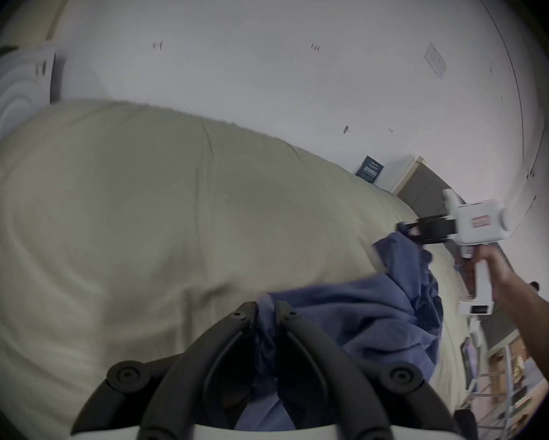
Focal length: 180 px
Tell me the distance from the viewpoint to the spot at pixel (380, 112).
77.0 centimetres
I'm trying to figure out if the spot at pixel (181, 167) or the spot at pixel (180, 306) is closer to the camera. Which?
the spot at pixel (180, 306)
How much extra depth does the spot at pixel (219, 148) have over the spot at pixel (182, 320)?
31.9 centimetres
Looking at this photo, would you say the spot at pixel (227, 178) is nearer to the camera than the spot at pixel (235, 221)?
no
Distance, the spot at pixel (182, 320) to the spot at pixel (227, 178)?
28.2 centimetres
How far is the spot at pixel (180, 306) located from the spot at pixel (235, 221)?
15.2 centimetres
